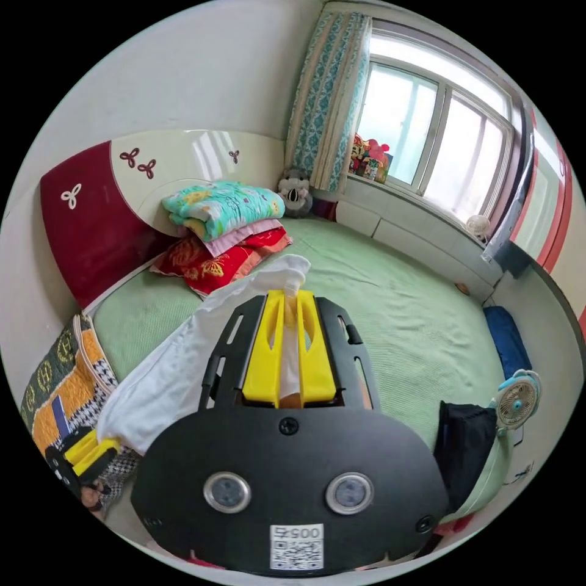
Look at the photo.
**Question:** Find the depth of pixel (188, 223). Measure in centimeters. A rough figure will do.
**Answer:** 49

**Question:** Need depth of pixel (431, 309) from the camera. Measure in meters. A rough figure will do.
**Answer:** 0.76

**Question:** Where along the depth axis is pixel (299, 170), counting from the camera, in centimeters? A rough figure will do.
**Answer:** 110

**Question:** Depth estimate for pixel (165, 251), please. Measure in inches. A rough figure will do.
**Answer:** 24

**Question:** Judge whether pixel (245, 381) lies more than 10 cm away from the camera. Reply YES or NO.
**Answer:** NO.

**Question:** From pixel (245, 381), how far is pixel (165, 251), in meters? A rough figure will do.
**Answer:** 0.80

